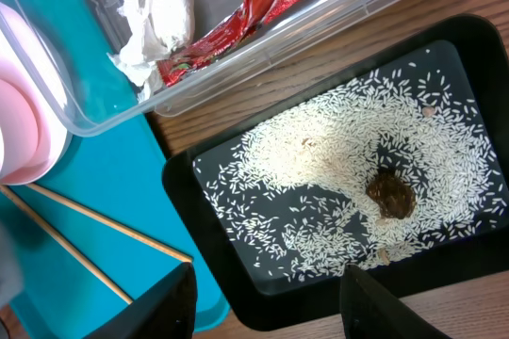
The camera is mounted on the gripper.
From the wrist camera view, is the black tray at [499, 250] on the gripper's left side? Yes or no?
no
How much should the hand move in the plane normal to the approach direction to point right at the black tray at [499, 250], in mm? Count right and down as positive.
(193, 97)
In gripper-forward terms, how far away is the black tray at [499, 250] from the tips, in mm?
131
